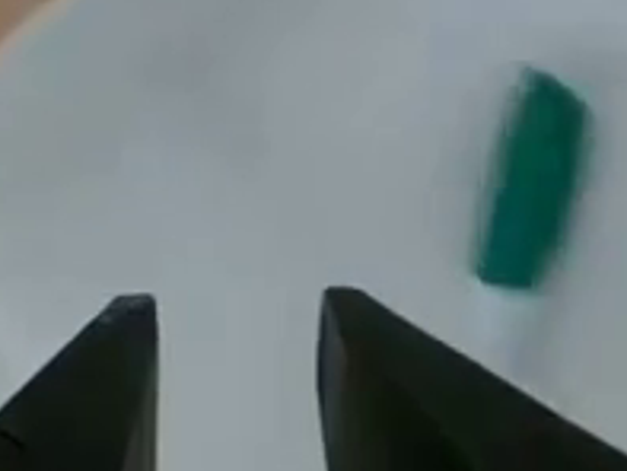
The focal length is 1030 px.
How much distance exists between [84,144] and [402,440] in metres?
0.162

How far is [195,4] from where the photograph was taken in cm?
21.7

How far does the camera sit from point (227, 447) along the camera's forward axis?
0.763 ft

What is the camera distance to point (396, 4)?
0.206 metres

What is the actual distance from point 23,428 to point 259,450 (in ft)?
0.532

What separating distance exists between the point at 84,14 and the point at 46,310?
7.0 centimetres

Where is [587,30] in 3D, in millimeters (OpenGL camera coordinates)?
(49, 38, -197)

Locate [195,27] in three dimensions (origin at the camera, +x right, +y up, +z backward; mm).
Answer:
(-26, 45, -218)

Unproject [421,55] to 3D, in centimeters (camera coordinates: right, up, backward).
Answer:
(2.0, 3.5, -20.6)

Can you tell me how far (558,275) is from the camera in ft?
0.668

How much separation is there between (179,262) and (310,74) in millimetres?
51

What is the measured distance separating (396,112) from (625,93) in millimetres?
41

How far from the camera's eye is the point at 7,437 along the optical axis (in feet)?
0.230

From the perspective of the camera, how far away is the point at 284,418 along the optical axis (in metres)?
0.226

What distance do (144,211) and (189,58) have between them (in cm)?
3.6

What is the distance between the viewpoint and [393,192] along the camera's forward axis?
0.688ft

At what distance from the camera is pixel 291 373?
222 millimetres

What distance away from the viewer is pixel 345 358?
95mm
